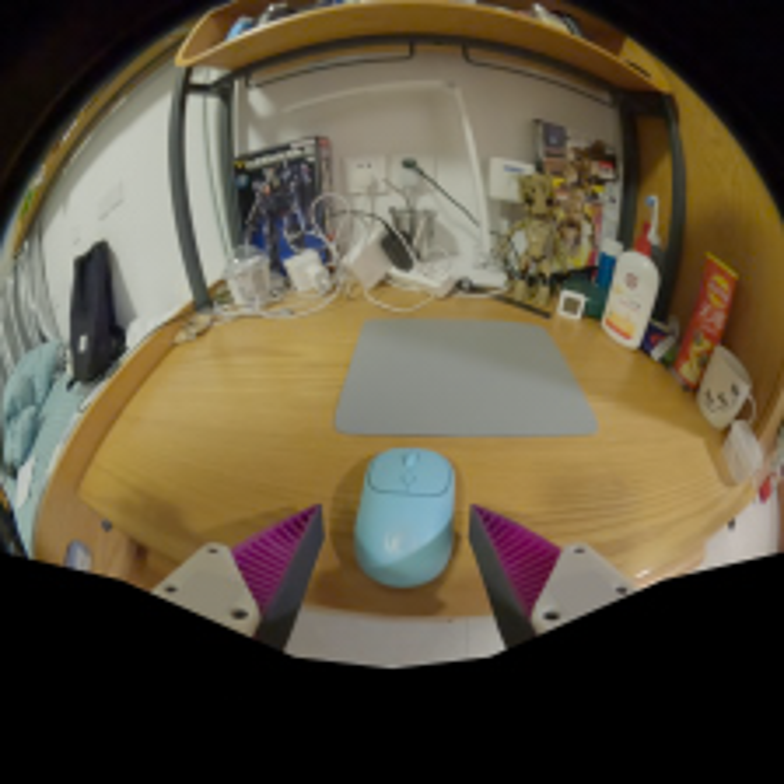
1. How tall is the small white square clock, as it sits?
3.9 cm
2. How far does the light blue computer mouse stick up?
3.5 cm
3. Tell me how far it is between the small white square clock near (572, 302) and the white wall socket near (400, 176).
40.2 cm
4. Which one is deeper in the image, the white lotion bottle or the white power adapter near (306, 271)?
the white power adapter
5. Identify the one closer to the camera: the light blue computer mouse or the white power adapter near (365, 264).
the light blue computer mouse
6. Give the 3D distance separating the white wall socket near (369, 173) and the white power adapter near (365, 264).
22.5 cm
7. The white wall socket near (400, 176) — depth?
50.0 cm
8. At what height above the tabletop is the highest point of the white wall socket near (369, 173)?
24.5 cm
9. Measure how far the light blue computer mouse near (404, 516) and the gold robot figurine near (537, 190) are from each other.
52.6 cm
